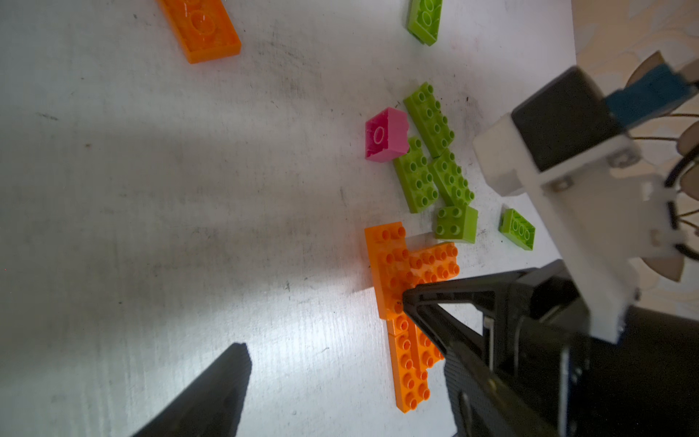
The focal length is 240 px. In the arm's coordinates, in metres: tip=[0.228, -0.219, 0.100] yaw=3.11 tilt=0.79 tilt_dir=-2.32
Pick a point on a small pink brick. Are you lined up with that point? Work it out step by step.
Small pink brick: at (387, 128)
Going straight down, the gripper lands at: (278, 308)
Offset right in the picture: about 0.072 m
Offset up in the picture: about 0.124 m
Picture right, in the arm's axes = (cos(yaw), sin(yaw)) = (cos(3.11), sin(3.11)) = (-1.000, 0.032)
Picture up, in the arm's axes = (-sin(yaw), cos(yaw)) = (-0.032, -1.000)
Move = offset right * picture right + offset up * picture up = 0.072 * (-1.000, 0.032) + 0.124 * (-0.032, -1.000) = (-0.076, -0.122) m
Target = tip + move = (0.228, -0.219) + (-0.076, -0.122) = (0.152, -0.341) m
Length of the move = sqrt((-0.076)^2 + (-0.122)^2) = 0.144 m
Lined up (within 0.02 m)? 0.144 >= 0.02, so no
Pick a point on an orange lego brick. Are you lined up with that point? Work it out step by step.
Orange lego brick: at (200, 22)
Going straight down, the gripper lands at: (278, 308)
Offset right in the picture: about -0.053 m
Offset up in the picture: about 0.161 m
Picture right, in the arm's axes = (cos(yaw), sin(yaw)) = (cos(3.11), sin(3.11)) = (-1.000, 0.032)
Picture up, in the arm's axes = (-sin(yaw), cos(yaw)) = (-0.032, -1.000)
Move = offset right * picture right + offset up * picture up = -0.053 * (-1.000, 0.032) + 0.161 * (-0.032, -1.000) = (0.048, -0.163) m
Target = tip + move = (0.228, -0.219) + (0.048, -0.163) = (0.276, -0.382) m
Length of the move = sqrt(0.048^2 + (-0.163)^2) = 0.170 m
Lined up (within 0.02 m)? 0.170 >= 0.02, so no
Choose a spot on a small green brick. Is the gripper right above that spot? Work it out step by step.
Small green brick: at (457, 219)
Going straight down, the gripper lands at: (278, 308)
Offset right in the picture: about 0.161 m
Offset up in the picture: about 0.061 m
Picture right, in the arm's axes = (cos(yaw), sin(yaw)) = (cos(3.11), sin(3.11)) = (-1.000, 0.032)
Picture up, in the arm's axes = (-sin(yaw), cos(yaw)) = (-0.032, -1.000)
Move = offset right * picture right + offset up * picture up = 0.161 * (-1.000, 0.032) + 0.061 * (-0.032, -1.000) = (-0.163, -0.056) m
Target = tip + move = (0.228, -0.219) + (-0.163, -0.056) = (0.065, -0.275) m
Length of the move = sqrt((-0.163)^2 + (-0.056)^2) = 0.172 m
Lined up (within 0.02 m)? 0.172 >= 0.02, so no
